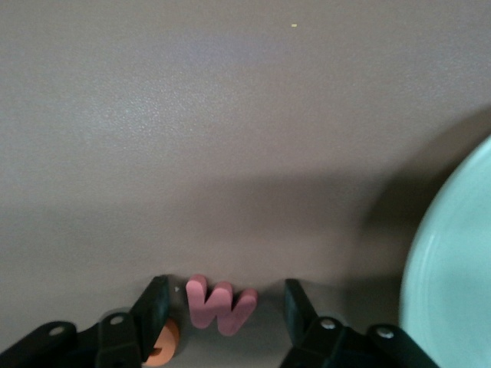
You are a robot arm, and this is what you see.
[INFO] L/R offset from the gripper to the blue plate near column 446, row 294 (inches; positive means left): -4.1
